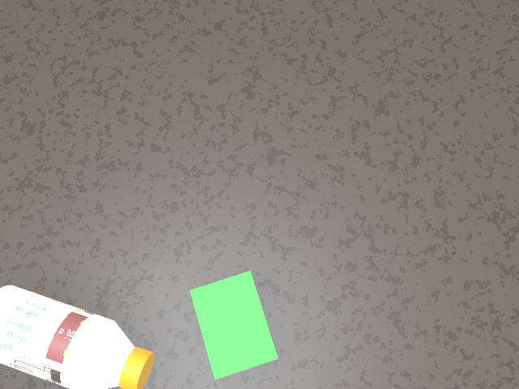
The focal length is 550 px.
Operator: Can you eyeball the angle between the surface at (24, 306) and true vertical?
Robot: 51°
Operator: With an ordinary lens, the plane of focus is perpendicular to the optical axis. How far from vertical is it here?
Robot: 73°
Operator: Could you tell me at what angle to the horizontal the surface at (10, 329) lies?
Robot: 0°
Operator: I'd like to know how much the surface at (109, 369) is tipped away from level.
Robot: 33°
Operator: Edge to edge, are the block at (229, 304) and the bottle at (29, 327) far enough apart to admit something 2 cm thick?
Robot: yes
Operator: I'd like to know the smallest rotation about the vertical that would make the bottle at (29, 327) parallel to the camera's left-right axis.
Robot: 18°
